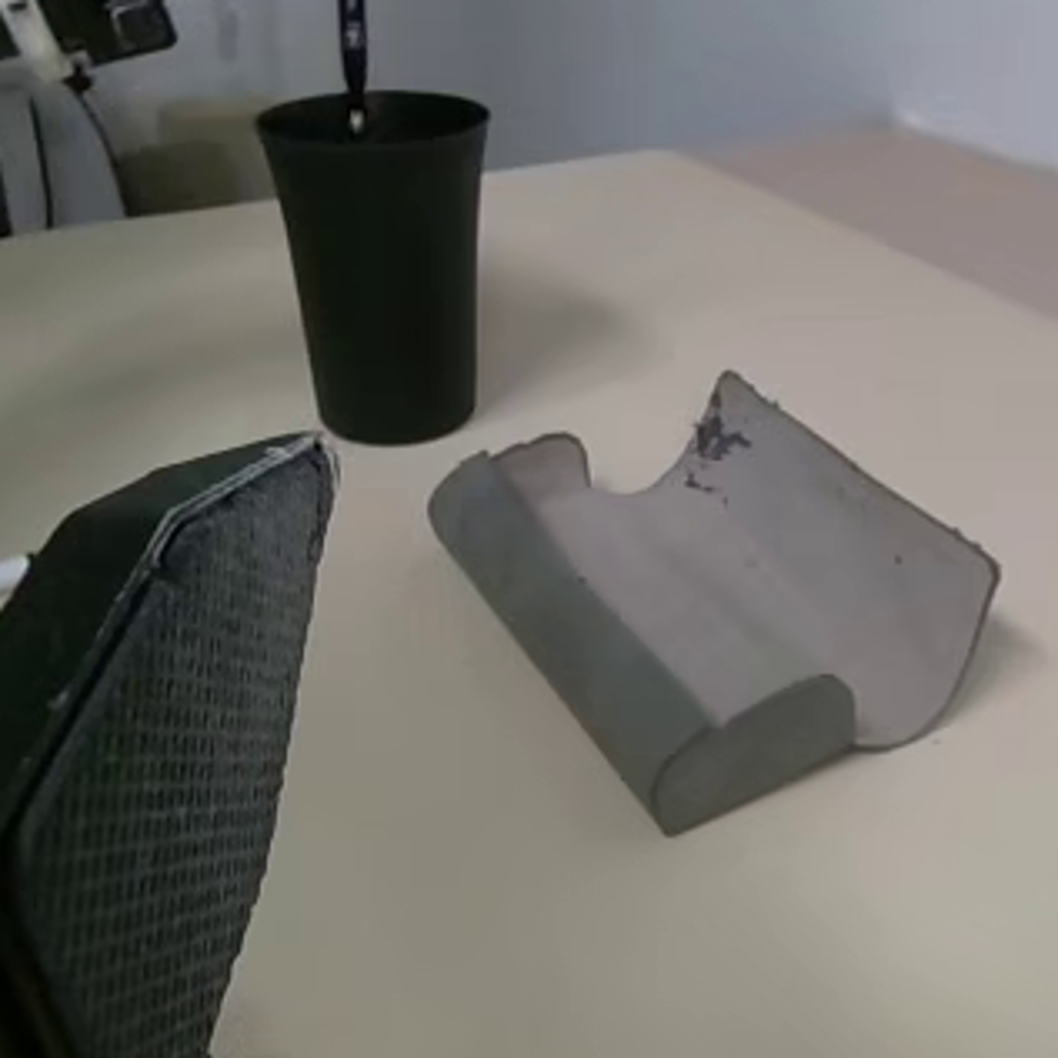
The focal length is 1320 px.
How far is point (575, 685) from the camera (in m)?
0.34
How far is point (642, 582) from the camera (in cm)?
39.9
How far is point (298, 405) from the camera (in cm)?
51.2
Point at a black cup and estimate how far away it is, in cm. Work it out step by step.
Location: (388, 352)
Endpoints: (373, 95), (373, 442)
Span in the image = 442 - 95 = 347 px
Actual span ≈ 12.9 cm
Distance = focal length × actual span / span in the image = 1320 × 12.9 / 347 = 49.1 cm
